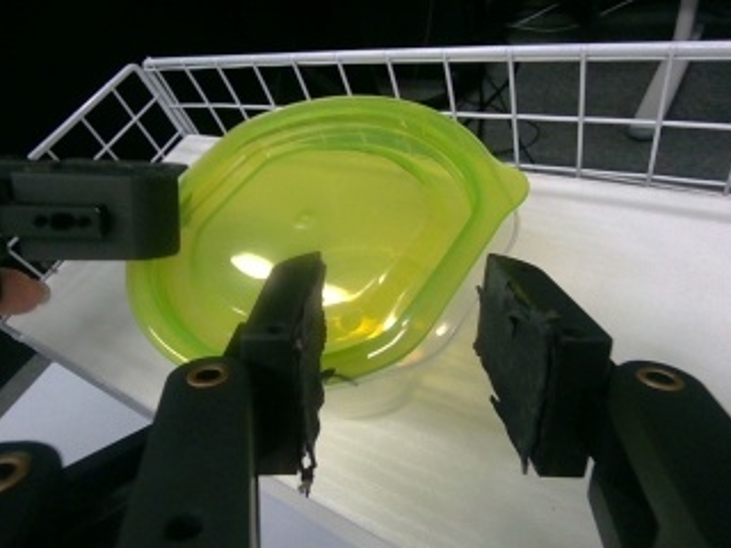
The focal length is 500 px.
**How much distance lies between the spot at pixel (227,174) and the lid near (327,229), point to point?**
4.3 centimetres

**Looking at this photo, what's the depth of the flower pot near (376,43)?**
I can't see the flower pot here.

